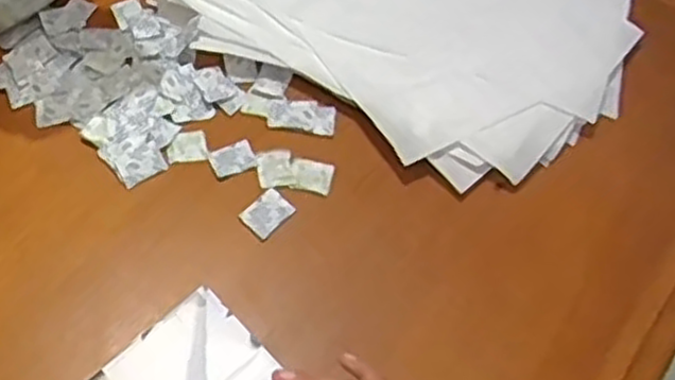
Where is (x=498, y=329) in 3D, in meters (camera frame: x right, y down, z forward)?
(0.113, 0.101, 0.642)

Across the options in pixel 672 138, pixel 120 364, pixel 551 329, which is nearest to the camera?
pixel 120 364

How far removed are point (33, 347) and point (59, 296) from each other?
0.144 feet

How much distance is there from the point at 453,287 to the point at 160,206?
0.781ft

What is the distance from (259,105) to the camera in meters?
0.709

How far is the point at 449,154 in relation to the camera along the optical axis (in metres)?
0.686

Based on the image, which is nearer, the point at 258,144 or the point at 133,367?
the point at 133,367

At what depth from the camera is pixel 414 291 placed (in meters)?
0.646

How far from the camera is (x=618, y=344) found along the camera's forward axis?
2.127 ft

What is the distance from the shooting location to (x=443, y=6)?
29.61 inches

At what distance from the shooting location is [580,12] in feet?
2.490

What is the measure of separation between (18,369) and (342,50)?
384 mm

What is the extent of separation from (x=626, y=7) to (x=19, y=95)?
555 millimetres

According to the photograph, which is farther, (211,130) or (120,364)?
(211,130)

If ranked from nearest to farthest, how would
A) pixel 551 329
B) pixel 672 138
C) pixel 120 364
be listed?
pixel 120 364 → pixel 551 329 → pixel 672 138

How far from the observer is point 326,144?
0.694 metres

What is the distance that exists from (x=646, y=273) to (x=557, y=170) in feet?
0.327

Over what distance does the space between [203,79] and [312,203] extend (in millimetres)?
153

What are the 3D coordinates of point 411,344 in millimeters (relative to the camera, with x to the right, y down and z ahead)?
(50, 113, 628)

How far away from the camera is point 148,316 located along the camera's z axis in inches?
23.95

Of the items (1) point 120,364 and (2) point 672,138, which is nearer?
(1) point 120,364

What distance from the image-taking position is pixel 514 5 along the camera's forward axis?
75.4 cm

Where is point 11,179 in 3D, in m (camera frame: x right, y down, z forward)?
(-0.276, -0.007, 0.638)
